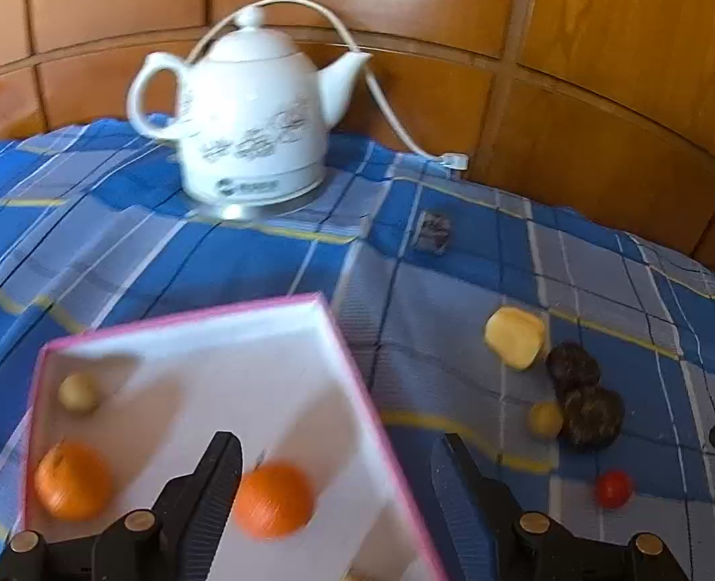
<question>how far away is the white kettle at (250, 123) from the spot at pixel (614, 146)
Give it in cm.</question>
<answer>44.5 cm</answer>
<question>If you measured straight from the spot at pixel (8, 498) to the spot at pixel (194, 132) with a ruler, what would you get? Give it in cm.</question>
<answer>32.3 cm</answer>
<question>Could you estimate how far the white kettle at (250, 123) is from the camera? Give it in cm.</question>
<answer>32.2 cm</answer>
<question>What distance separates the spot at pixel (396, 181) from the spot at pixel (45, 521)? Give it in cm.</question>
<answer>45.1 cm</answer>
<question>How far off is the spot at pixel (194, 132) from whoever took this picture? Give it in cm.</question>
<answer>33.1 cm</answer>
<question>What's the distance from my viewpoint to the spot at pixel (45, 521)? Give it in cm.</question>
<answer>14.0 cm</answer>
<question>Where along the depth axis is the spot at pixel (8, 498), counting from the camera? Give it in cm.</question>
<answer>15.1 cm</answer>
